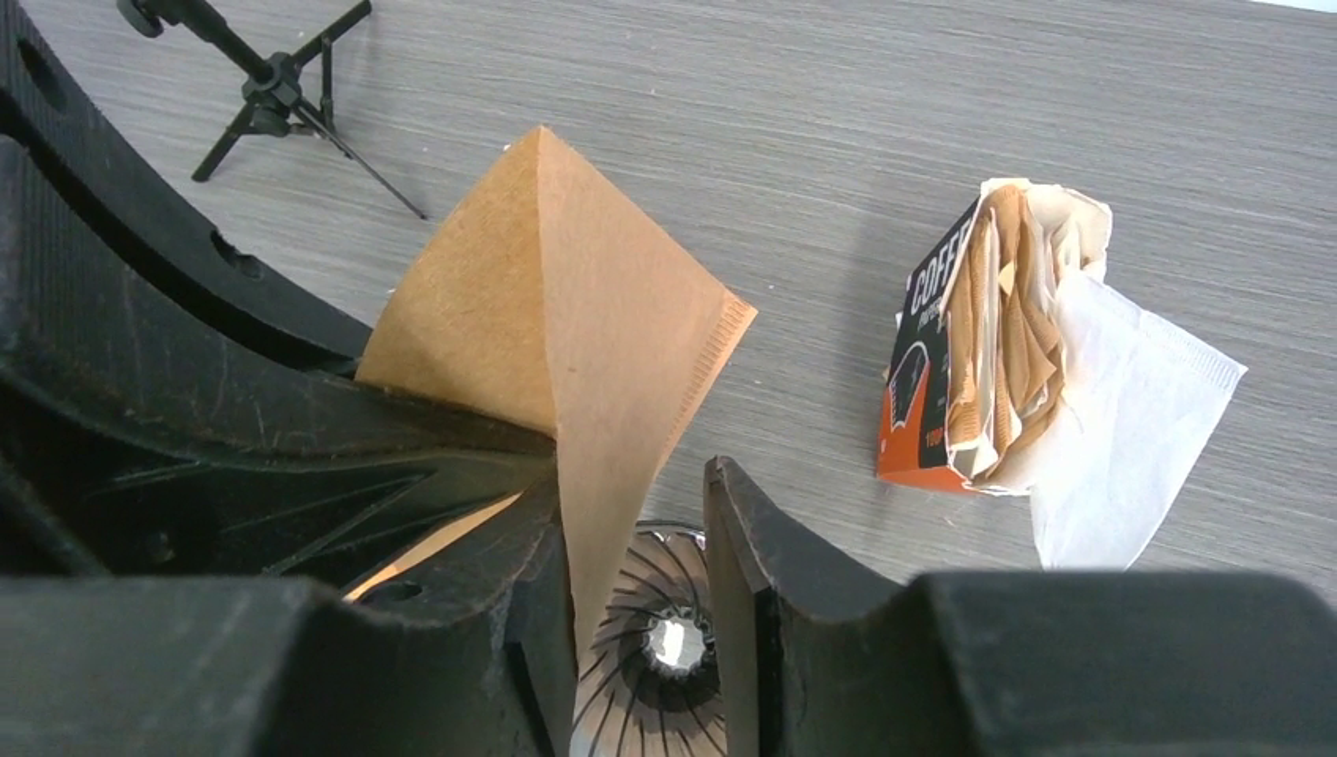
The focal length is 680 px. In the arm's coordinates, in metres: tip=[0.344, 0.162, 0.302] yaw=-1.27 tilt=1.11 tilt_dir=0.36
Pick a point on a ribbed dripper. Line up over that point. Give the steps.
Ribbed dripper: at (662, 650)
Spot straight below the gripper: (708, 519)
Offset right in the image ~ -0.016 m
Offset up in the image ~ -0.060 m
Image right, in the arm's axes = (cos(yaw), sin(yaw)) = (cos(-1.27), sin(-1.27)) = (0.296, -0.955)
Image up, in the arm's axes = (-sin(yaw), cos(yaw)) = (0.955, 0.296)
Move = offset right * image right + offset up * image up = -0.016 * (0.296, -0.955) + (-0.060) * (0.955, 0.296) = (-0.062, -0.002) m
New position = tip + move = (0.344, 0.162) + (-0.062, -0.002) = (0.282, 0.160) m
Distance to move = sqrt((-0.062)**2 + (-0.002)**2) = 0.062 m
Lined up before the move (within 0.02 m)? 0.062 >= 0.02, so no
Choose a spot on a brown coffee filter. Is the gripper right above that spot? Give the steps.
Brown coffee filter: at (554, 302)
Spot straight below the gripper: (708, 519)
Offset right in the image ~ -0.009 m
Offset up in the image ~ 0.024 m
Image right, in the arm's axes = (cos(yaw), sin(yaw)) = (cos(-1.27), sin(-1.27)) = (0.296, -0.955)
Image up, in the arm's axes = (-sin(yaw), cos(yaw)) = (0.955, 0.296)
Move = offset right * image right + offset up * image up = -0.009 * (0.296, -0.955) + 0.024 * (0.955, 0.296) = (0.020, 0.016) m
New position = tip + move = (0.344, 0.162) + (0.020, 0.016) = (0.364, 0.178) m
Distance to move = sqrt(0.020**2 + 0.016**2) = 0.026 m
Lined up (within 0.02 m)? 0.026 >= 0.02, so no
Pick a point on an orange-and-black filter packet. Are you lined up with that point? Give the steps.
Orange-and-black filter packet: at (964, 363)
Spot straight below the gripper: (708, 519)
Offset right in the image ~ 0.117 m
Offset up in the image ~ 0.059 m
Image right, in the arm's axes = (cos(yaw), sin(yaw)) = (cos(-1.27), sin(-1.27)) = (0.296, -0.955)
Image up, in the arm's axes = (-sin(yaw), cos(yaw)) = (0.955, 0.296)
Move = offset right * image right + offset up * image up = 0.117 * (0.296, -0.955) + 0.059 * (0.955, 0.296) = (0.091, -0.094) m
New position = tip + move = (0.344, 0.162) + (0.091, -0.094) = (0.435, 0.068) m
Distance to move = sqrt(0.091**2 + (-0.094)**2) = 0.131 m
Lined up (within 0.02 m)? 0.131 >= 0.02, so no
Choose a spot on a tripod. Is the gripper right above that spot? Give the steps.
Tripod: at (271, 71)
Spot straight below the gripper: (708, 519)
Offset right in the image ~ -0.271 m
Offset up in the image ~ 0.284 m
Image right, in the arm's axes = (cos(yaw), sin(yaw)) = (cos(-1.27), sin(-1.27)) = (0.296, -0.955)
Image up, in the arm's axes = (-sin(yaw), cos(yaw)) = (0.955, 0.296)
Move = offset right * image right + offset up * image up = -0.271 * (0.296, -0.955) + 0.284 * (0.955, 0.296) = (0.191, 0.343) m
New position = tip + move = (0.344, 0.162) + (0.191, 0.343) = (0.535, 0.505) m
Distance to move = sqrt(0.191**2 + 0.343**2) = 0.393 m
Lined up (within 0.02 m)? 0.393 >= 0.02, so no
